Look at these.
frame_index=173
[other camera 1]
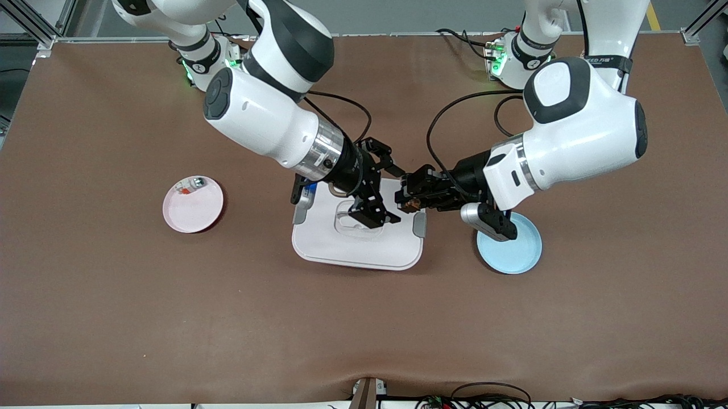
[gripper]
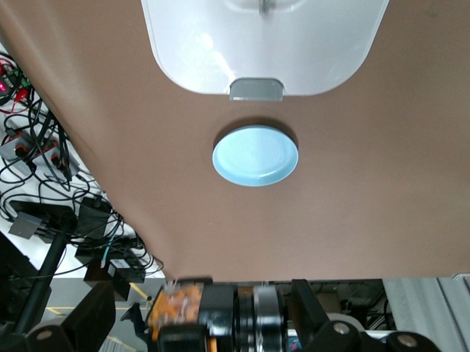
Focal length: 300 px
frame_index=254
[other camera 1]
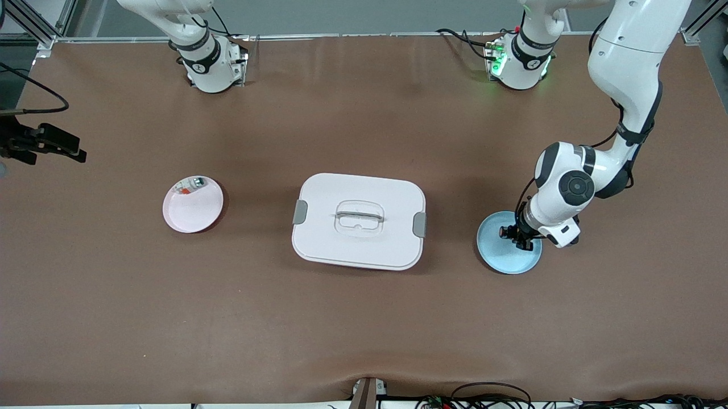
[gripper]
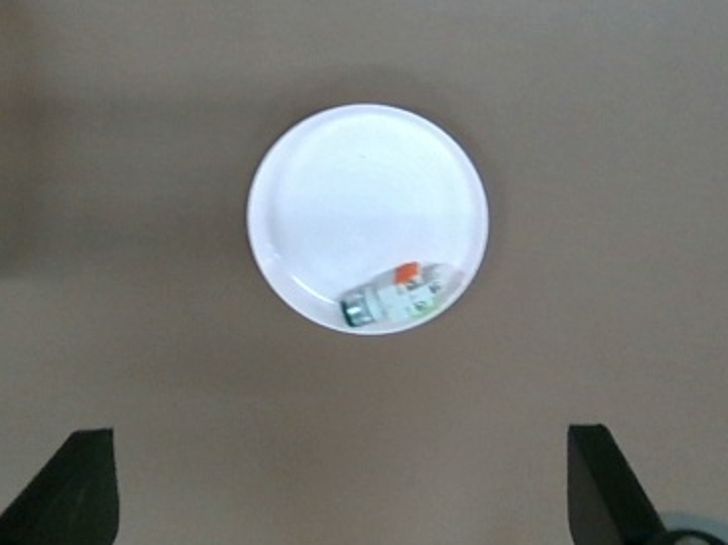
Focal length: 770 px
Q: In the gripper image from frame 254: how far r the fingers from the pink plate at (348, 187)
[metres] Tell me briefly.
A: About 0.443 meters from the pink plate at (348, 187).
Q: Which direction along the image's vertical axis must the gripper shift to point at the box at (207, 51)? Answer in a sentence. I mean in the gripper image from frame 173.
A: Head up to aim at the box at (207, 51).
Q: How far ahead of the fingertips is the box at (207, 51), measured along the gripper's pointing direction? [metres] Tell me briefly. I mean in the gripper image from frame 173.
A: Close to 0.186 meters.
